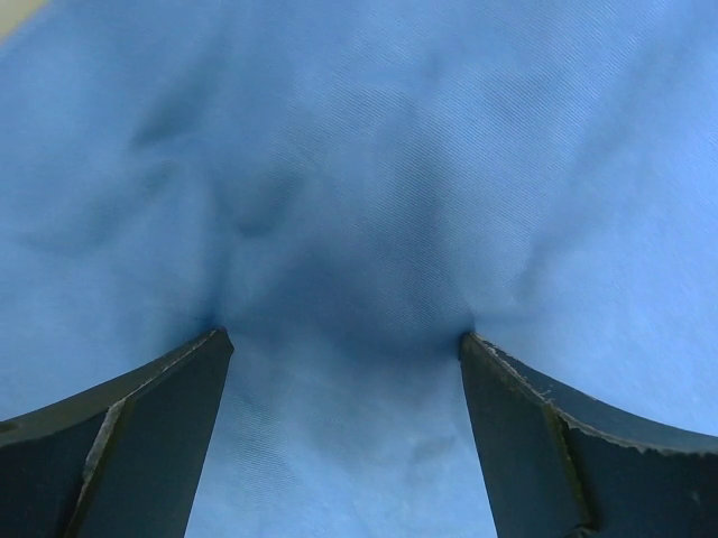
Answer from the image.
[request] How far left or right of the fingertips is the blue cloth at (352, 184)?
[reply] Right 0.004 m
